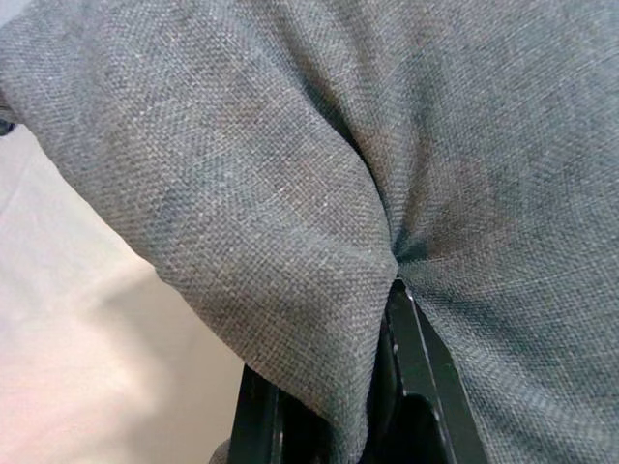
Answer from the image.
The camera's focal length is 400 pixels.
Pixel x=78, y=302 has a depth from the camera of 365 millimetres.
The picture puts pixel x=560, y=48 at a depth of 71 millimetres.
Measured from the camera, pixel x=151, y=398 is 305 millimetres away.
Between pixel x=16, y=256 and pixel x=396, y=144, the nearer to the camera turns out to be pixel x=396, y=144.
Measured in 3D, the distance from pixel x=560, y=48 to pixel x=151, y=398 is 333 millimetres.
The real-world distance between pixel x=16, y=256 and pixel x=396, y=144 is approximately 463 millimetres.
